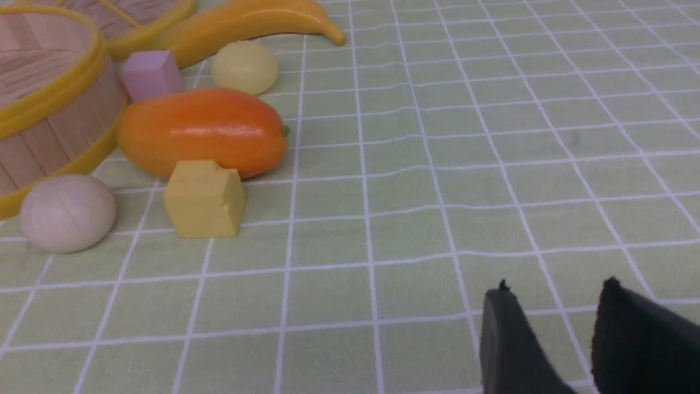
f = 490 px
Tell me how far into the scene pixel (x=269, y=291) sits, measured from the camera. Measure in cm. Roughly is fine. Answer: Approximately 29 centimeters
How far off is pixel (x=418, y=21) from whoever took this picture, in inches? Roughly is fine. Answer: Approximately 21 inches
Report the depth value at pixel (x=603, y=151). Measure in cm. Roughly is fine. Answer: Approximately 35 centimeters
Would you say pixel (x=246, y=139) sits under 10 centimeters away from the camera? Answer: No
